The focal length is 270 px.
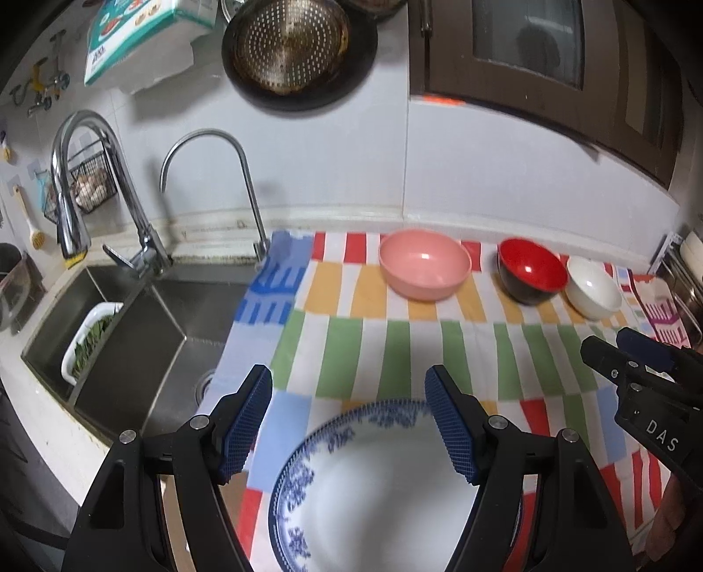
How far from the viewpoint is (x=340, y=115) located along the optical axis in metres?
0.319

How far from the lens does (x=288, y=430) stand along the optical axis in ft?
0.746

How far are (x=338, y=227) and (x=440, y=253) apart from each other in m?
0.175

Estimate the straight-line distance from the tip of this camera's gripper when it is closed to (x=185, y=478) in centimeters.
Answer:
9.3

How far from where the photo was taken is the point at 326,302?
34.6cm

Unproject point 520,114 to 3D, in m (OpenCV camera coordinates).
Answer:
(0.266, -0.285, 0.281)

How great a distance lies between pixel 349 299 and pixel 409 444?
0.656 ft

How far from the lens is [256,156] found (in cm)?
37.5

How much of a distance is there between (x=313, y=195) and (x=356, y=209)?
75mm

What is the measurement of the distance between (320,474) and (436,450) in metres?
0.099

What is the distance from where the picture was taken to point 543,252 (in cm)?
32.9

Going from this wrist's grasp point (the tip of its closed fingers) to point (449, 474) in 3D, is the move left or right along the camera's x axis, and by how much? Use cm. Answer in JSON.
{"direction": "right", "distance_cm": 8.6}

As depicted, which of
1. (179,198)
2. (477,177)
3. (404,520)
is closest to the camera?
(404,520)

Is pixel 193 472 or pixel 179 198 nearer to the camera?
pixel 193 472

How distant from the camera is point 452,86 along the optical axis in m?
0.296

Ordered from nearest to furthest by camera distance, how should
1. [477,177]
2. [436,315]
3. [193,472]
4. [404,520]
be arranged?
[193,472] → [404,520] → [436,315] → [477,177]

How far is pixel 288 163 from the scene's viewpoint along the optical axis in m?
0.382

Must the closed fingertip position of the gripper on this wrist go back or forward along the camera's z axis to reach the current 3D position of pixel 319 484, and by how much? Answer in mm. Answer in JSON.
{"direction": "forward", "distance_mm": 49}

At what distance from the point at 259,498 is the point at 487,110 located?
53.8 centimetres

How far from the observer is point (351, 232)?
427 millimetres

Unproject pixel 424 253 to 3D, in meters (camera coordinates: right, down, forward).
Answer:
(0.110, -0.065, 0.376)

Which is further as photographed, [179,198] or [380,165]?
[179,198]

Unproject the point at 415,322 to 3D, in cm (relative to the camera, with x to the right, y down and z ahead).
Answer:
(8.2, 2.8, 32.0)

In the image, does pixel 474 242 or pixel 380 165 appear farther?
pixel 474 242

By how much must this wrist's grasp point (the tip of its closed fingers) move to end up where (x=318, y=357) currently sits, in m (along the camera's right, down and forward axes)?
(-0.032, 0.029, 0.158)

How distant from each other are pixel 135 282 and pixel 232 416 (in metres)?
0.550

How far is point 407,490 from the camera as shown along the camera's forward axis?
0.584ft
